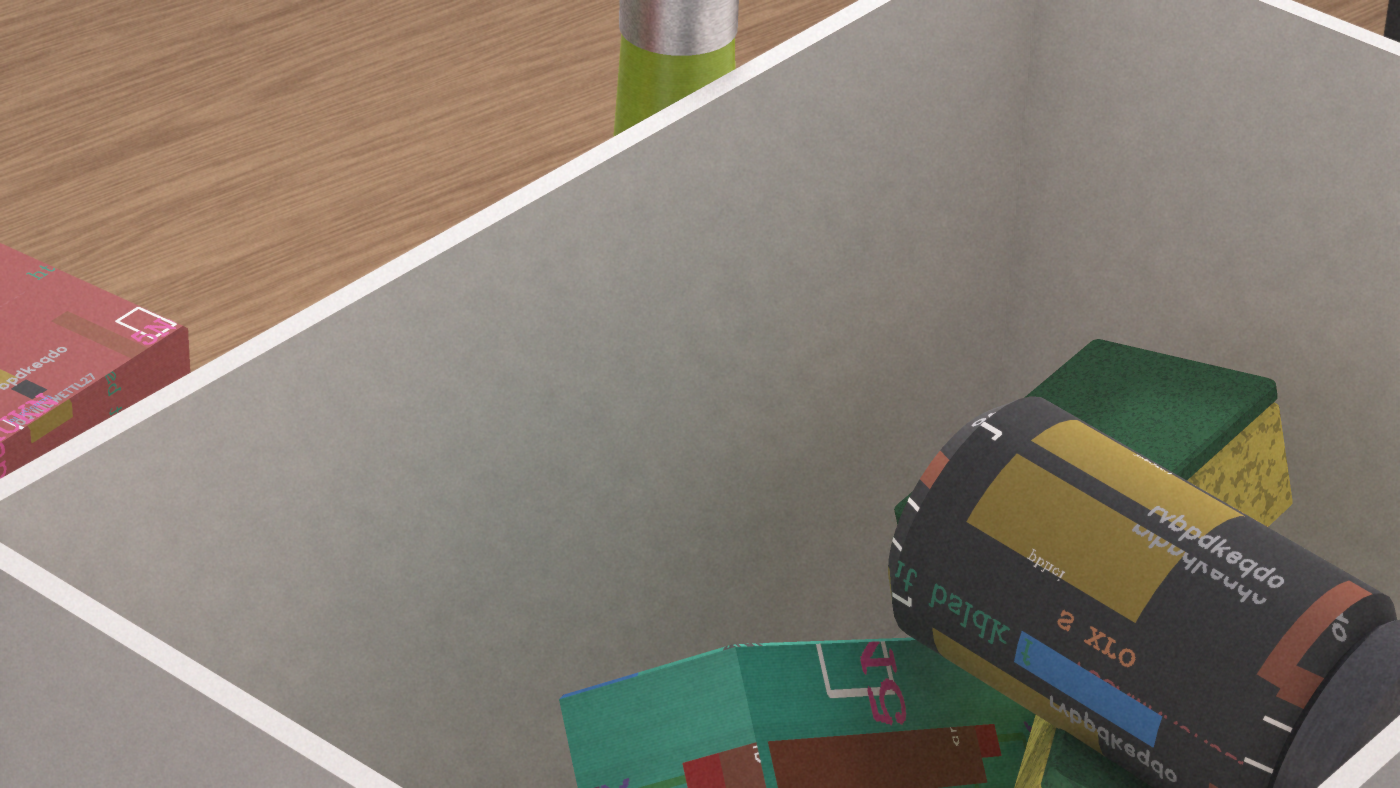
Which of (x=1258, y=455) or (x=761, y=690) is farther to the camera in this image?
(x=1258, y=455)

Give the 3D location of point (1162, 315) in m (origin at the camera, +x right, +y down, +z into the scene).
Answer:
(0.126, -0.021, 1.036)

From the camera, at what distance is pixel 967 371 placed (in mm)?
1071

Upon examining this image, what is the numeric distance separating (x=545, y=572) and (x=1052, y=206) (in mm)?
195

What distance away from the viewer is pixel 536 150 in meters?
3.166

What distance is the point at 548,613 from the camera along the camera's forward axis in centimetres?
95.1

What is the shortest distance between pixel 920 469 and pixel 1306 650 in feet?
0.967

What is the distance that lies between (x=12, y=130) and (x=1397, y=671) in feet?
8.212

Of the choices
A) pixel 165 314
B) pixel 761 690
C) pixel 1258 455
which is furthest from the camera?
pixel 165 314

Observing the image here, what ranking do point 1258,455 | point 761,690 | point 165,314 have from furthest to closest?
point 165,314 → point 1258,455 → point 761,690

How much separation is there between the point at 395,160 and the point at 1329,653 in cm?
240.1

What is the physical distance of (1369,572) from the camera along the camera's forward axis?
1.026 metres

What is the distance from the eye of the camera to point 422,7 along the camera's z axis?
3363 millimetres

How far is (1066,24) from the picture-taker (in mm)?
1015

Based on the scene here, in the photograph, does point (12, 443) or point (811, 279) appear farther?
point (811, 279)

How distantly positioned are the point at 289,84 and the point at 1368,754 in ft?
8.493

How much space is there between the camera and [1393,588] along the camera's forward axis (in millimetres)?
1022

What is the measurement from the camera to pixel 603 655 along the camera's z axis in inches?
38.55

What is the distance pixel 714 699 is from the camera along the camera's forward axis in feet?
2.648

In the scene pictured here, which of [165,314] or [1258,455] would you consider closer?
[1258,455]

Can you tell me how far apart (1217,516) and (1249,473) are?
0.498ft

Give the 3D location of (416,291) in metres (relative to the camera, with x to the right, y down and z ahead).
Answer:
(-0.064, -0.023, 0.856)

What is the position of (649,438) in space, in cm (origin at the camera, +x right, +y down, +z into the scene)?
(-1.3, 1.1, 95.6)
